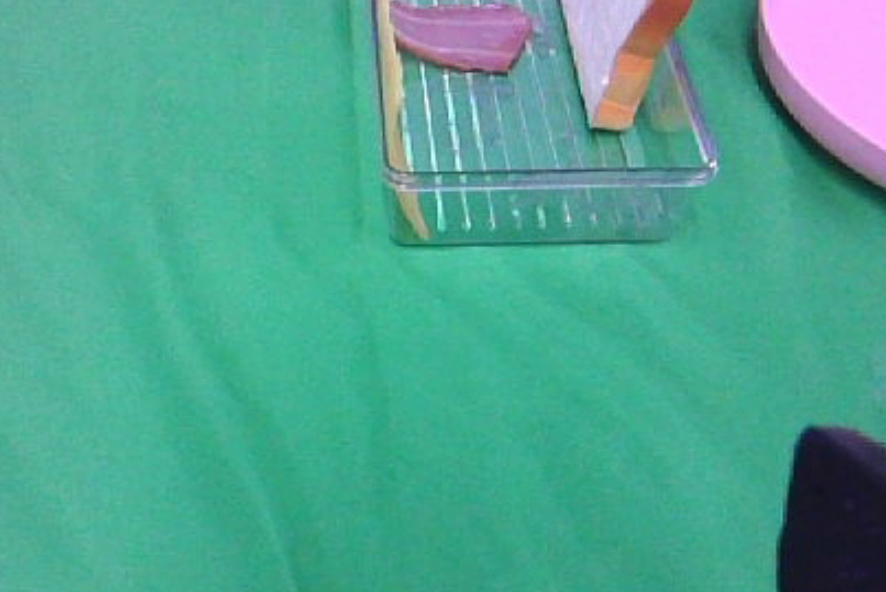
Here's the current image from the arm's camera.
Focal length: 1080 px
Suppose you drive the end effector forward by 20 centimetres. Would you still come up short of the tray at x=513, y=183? Yes
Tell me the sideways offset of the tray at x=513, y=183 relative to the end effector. That's 6.9 centimetres right.
